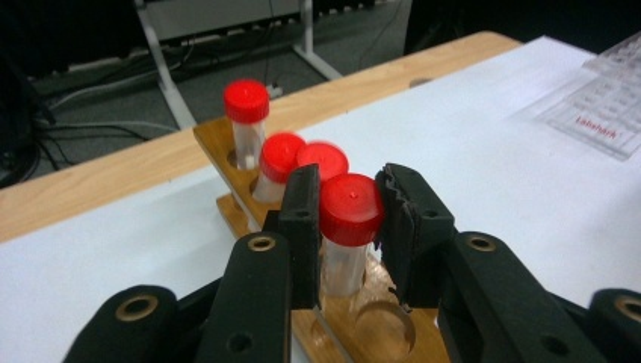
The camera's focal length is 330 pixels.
is the red-capped tube at pixel x=348, y=210 more distant from the lens than the point at x=112, y=100
Yes or no?
Answer:
no
Which one is more distant from the lens: the point at x=111, y=35 or the wooden rack at pixel x=219, y=144?
Answer:
the point at x=111, y=35
Report the depth value at the point at x=433, y=331.
Answer:
12.4 centimeters
Of the point at x=80, y=53 and the point at x=297, y=24, which lies nearer to the camera?
Answer:
the point at x=80, y=53
What's the distance to the point at x=613, y=59 from the camera position?
Answer:
32.3 centimeters
Work out how far the wooden rack at pixel x=219, y=144 is from the red-capped tube at pixel x=348, y=210.
Answer:
14.0 centimeters
please estimate depth for the point at x=309, y=336
Answer:
19.0 centimeters
